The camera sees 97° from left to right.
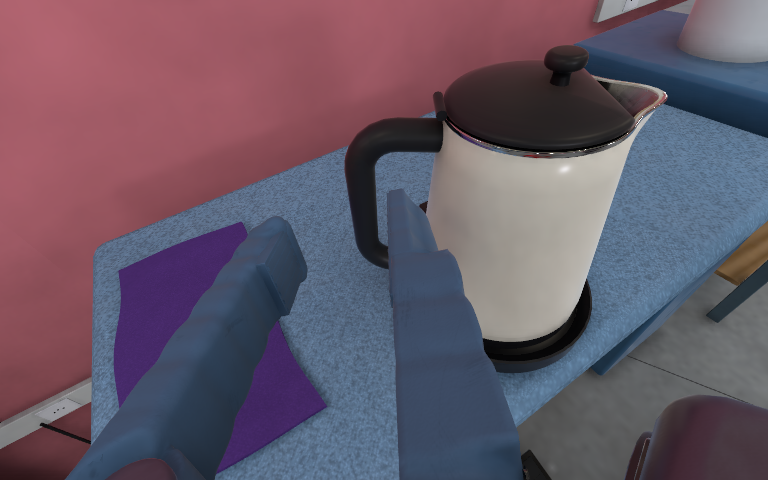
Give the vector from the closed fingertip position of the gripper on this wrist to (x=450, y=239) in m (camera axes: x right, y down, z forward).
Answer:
(0.046, 0.011, 0.067)

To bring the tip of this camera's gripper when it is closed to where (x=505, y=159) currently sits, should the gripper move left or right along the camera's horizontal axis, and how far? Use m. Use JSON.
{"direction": "right", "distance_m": 0.065}

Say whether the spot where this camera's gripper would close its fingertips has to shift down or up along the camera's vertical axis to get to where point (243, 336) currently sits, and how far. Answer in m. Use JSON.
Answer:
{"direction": "down", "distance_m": 0.048}

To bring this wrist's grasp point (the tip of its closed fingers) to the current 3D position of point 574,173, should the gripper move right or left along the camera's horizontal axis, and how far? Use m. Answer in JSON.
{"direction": "right", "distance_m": 0.103}

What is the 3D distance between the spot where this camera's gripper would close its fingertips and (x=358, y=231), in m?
0.11

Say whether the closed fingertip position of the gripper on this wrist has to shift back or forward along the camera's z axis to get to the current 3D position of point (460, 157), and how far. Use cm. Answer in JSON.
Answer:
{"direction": "forward", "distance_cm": 2.3}

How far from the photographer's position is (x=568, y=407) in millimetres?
1082

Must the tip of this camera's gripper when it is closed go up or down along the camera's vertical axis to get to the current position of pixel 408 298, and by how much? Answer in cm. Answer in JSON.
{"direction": "down", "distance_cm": 2.8}

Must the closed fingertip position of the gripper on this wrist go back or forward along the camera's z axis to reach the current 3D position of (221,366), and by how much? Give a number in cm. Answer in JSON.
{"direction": "back", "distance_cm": 7.9}

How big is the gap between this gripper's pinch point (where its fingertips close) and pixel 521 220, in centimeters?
8.5

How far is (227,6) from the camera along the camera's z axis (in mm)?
578

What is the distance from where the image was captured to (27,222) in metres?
0.61

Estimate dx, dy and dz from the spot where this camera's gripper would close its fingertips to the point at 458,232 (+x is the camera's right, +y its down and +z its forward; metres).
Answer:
(0.050, 0.006, 0.056)

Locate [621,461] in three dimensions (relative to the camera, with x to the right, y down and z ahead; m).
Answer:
(0.679, 0.633, 0.974)

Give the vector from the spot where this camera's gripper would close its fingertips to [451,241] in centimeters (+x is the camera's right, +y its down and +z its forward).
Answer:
(4.7, 1.2, 6.7)

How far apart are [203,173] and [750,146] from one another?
0.95m

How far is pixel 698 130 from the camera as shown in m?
0.54

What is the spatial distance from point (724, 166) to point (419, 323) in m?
0.62

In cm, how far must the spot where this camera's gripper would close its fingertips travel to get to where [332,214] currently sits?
30.6

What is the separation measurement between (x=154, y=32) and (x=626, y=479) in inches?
29.23
